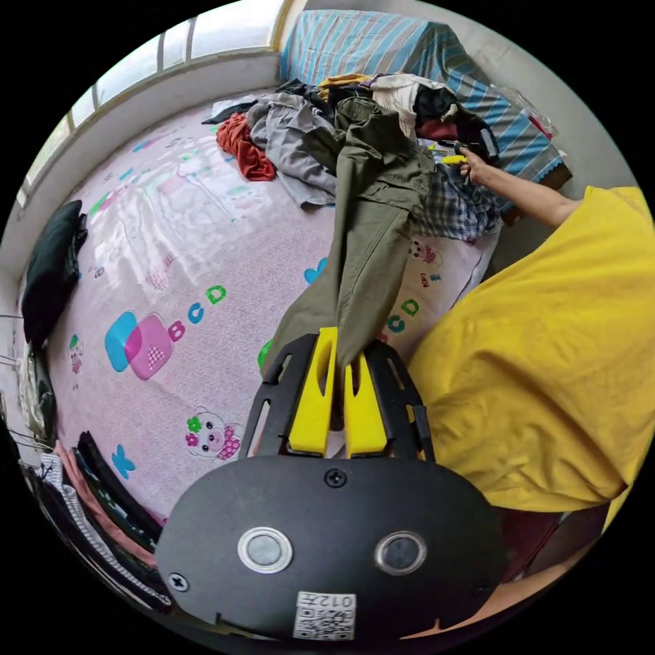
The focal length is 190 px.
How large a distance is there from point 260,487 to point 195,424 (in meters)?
0.40

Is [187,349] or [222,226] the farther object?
[222,226]

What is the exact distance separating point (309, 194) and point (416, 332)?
1.631 feet

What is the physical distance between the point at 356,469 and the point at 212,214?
62.8 cm

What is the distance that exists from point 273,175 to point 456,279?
0.68m

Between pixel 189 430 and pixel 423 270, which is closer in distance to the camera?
pixel 189 430

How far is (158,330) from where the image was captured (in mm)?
335

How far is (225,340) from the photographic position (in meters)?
0.36

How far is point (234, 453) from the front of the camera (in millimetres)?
315

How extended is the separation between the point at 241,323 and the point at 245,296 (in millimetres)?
61

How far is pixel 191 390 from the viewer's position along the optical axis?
0.33 m

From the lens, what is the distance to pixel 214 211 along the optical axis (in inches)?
16.85

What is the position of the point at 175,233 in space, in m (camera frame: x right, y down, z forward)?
(-0.431, -0.277, 0.391)

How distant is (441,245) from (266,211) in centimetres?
56.4

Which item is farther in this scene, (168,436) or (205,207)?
(205,207)

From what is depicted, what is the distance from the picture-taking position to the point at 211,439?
31.4 centimetres

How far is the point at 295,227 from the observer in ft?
1.52

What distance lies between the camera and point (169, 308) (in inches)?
13.83

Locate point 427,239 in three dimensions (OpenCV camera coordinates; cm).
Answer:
(32.3, -30.5, 54.5)

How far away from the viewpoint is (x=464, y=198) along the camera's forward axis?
54.1 centimetres

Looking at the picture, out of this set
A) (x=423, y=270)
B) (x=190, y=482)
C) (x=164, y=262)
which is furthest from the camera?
(x=423, y=270)

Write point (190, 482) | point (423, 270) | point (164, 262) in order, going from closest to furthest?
point (190, 482) → point (164, 262) → point (423, 270)

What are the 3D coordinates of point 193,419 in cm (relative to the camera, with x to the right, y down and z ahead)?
(-28.0, 17.8, 31.5)
